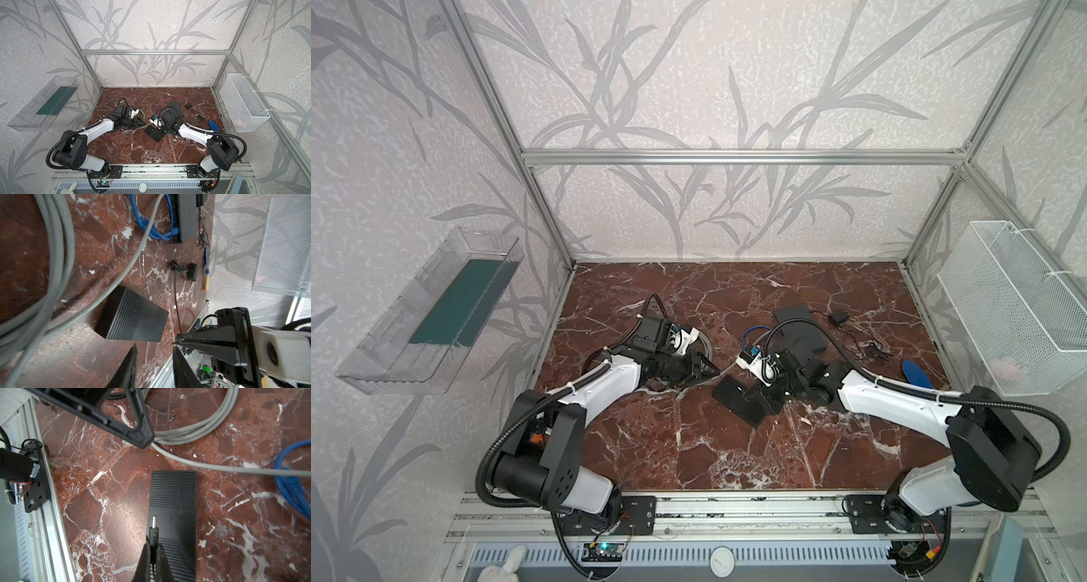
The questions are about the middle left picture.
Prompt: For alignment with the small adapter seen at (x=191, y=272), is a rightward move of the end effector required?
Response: yes

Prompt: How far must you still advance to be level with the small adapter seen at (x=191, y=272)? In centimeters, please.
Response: 29.6 cm ahead.

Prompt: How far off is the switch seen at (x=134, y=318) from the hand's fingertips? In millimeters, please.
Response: I'd put it at 81 mm.

